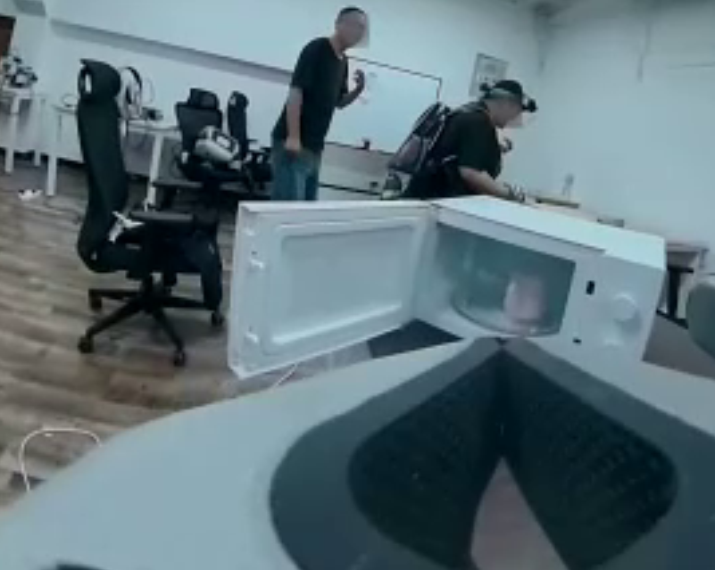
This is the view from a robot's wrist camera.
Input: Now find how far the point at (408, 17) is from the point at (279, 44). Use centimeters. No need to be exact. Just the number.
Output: 139
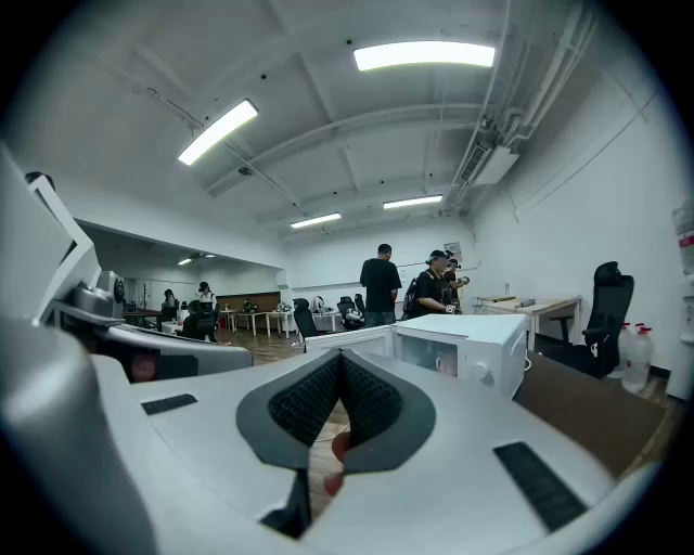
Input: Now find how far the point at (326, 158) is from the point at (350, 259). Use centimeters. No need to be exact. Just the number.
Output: 260
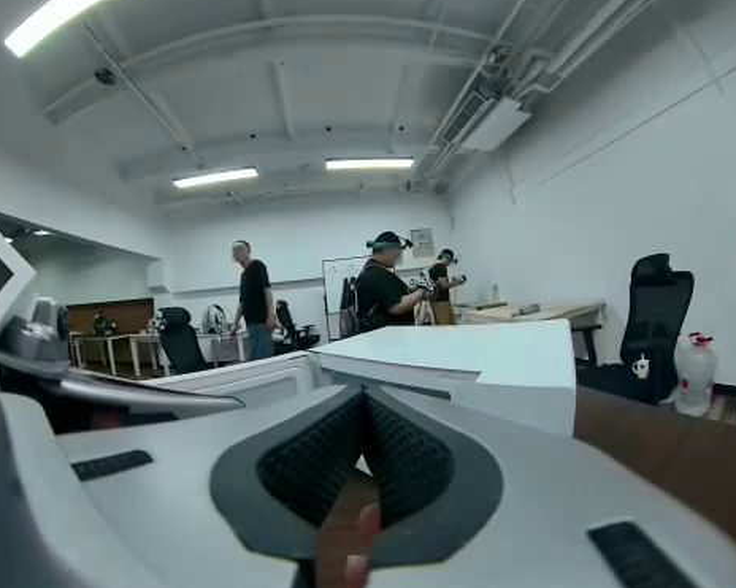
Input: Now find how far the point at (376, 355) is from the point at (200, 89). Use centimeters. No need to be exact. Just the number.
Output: 320
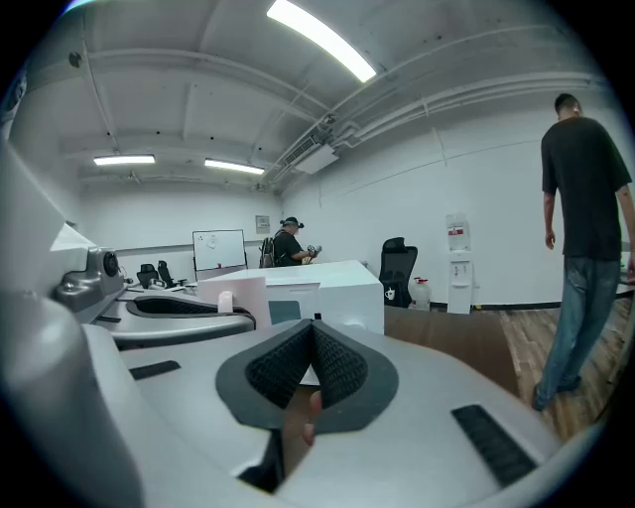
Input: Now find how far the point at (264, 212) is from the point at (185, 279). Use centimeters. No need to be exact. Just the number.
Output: 276
